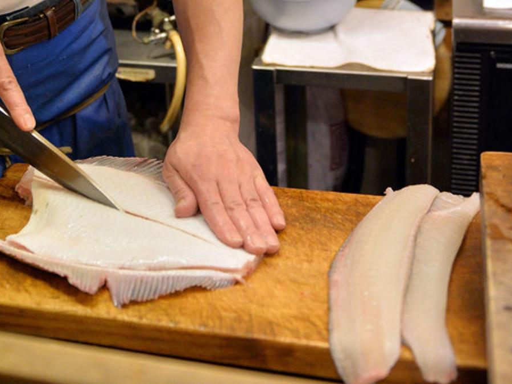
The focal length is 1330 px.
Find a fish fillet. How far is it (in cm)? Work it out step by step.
Pixel: (121, 236)
Edges: (31, 216), (254, 265)
Apparent span = √((254 − 31)² + (265 − 216)²) = 228 px
True span ≈ 24.7 cm
Distance = focal length × true span ÷ apparent span = 1330 × 24.7 ÷ 228 = 144.1 cm
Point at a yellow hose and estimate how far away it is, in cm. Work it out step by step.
Pixel: (178, 83)
Edges: (167, 131), (180, 36)
Apparent span = √((180 − 167)² + (131 − 36)²) = 96 px
True span ≈ 16.8 cm
Distance = focal length × true span ÷ apparent span = 1330 × 16.8 ÷ 96 = 232.8 cm
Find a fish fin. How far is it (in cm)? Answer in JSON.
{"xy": [120, 279], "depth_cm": 137.8}
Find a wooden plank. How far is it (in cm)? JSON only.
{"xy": [186, 317], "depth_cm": 134.4}
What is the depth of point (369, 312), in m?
1.302
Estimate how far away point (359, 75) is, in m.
2.178
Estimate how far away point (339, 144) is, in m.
2.547
